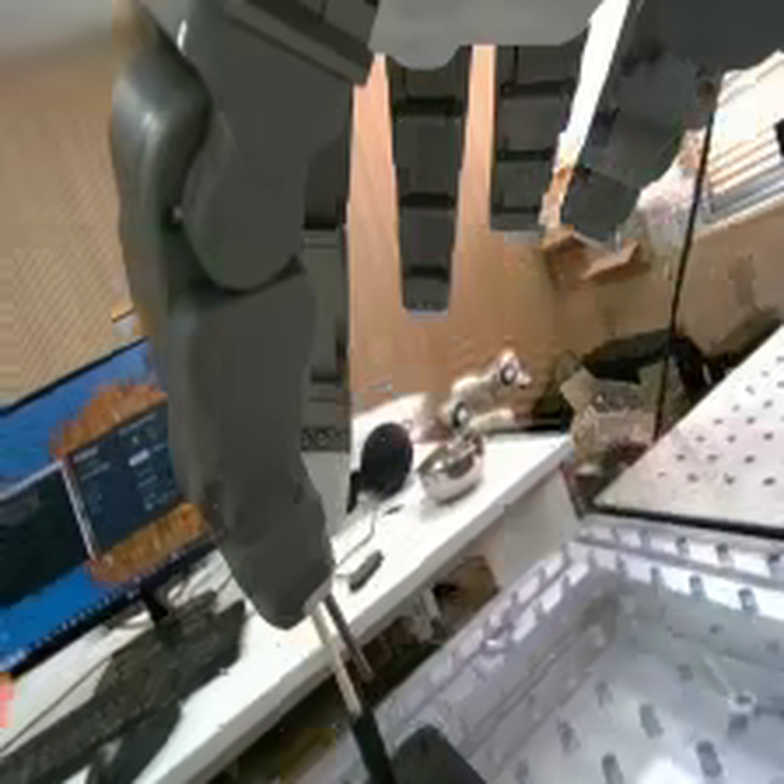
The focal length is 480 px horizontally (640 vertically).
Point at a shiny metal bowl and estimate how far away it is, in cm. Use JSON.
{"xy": [456, 467], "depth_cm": 73.7}
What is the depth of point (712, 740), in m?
0.178
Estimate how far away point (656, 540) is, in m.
0.294
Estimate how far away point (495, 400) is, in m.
3.125
